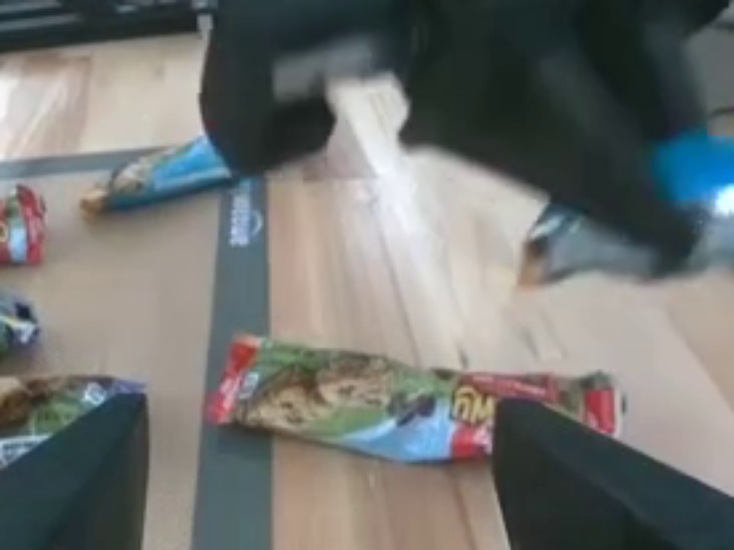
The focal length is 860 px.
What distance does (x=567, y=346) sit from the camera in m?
0.343

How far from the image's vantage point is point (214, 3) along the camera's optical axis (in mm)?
689

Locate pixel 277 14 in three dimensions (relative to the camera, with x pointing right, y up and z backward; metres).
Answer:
(-0.021, 0.059, -0.196)

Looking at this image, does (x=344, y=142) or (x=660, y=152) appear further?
(x=344, y=142)

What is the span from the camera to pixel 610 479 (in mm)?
85

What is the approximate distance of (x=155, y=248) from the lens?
410 millimetres

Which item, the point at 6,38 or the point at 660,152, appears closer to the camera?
the point at 660,152

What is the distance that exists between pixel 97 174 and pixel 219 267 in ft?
0.444

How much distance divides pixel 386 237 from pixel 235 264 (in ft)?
0.238

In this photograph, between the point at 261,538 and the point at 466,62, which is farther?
the point at 261,538

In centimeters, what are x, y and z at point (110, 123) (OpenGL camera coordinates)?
(-16.9, 9.9, -54.9)

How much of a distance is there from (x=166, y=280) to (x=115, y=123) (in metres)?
0.204

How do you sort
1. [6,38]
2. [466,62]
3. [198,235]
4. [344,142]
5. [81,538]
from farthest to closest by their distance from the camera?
[6,38]
[344,142]
[198,235]
[466,62]
[81,538]

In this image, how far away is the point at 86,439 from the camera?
0.086 m

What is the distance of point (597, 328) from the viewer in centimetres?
35.3

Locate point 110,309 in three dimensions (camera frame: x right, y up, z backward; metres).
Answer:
(-0.113, -0.015, -0.367)

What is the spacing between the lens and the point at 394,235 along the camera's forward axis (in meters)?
0.416

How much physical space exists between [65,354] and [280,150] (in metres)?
0.160

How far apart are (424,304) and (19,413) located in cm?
16.9

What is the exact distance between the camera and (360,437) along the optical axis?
11.34 inches

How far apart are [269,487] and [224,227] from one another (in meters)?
0.177

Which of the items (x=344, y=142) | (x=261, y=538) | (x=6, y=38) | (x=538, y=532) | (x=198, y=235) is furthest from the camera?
(x=6, y=38)

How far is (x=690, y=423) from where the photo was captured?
0.309 meters
